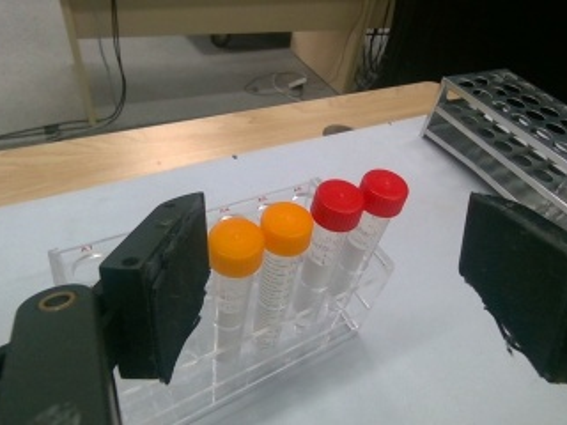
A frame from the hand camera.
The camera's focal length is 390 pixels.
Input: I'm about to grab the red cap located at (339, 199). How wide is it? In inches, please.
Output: 0.8 in.
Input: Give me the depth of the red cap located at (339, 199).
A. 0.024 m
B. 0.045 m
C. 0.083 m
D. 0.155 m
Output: D
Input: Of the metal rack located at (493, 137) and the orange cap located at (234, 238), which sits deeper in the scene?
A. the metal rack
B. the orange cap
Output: A
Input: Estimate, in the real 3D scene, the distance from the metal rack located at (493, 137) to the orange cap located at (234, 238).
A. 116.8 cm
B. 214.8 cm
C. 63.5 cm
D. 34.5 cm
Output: D
